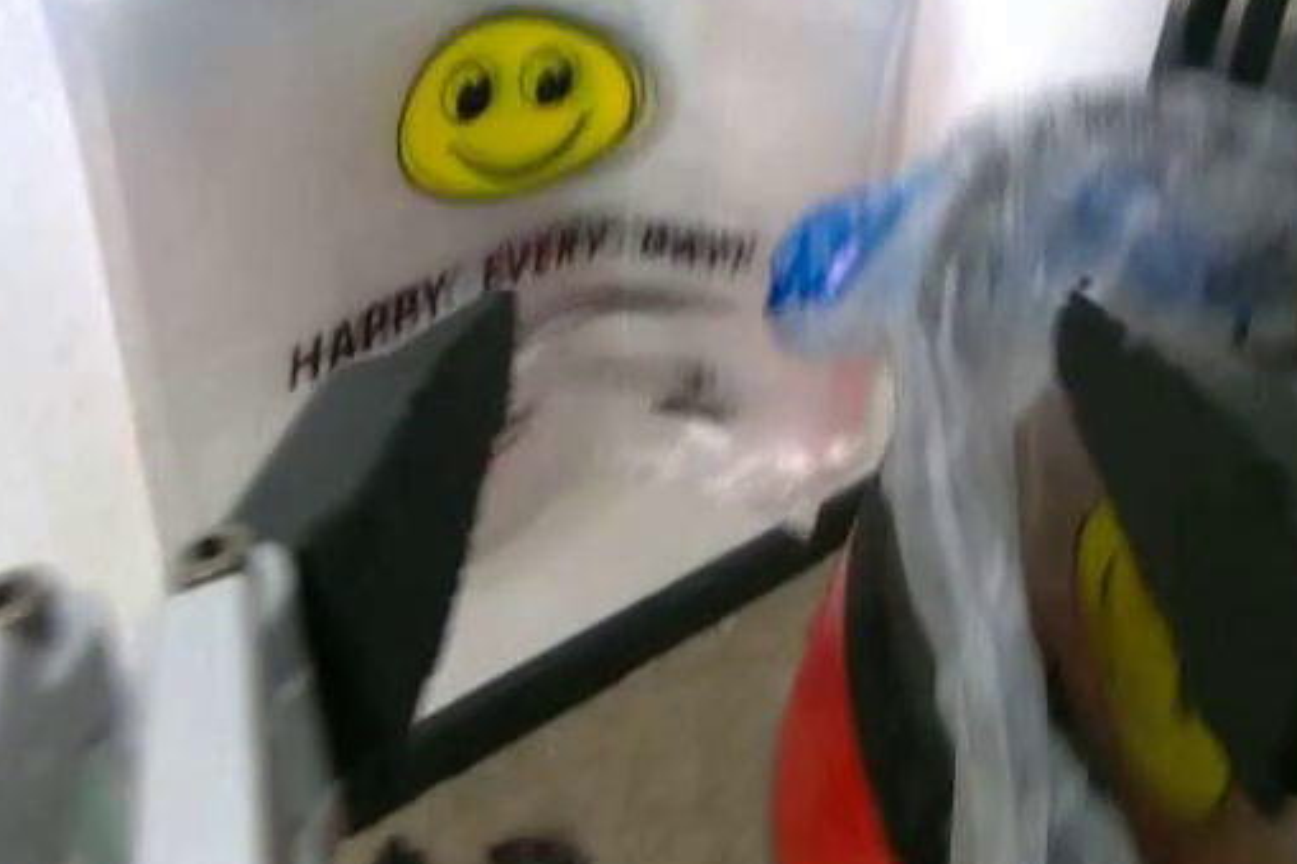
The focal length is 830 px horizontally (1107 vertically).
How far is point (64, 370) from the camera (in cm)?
33.0
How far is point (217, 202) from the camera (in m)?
0.259
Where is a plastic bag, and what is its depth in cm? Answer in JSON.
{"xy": [605, 82], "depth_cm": 36.2}
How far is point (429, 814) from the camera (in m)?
0.542
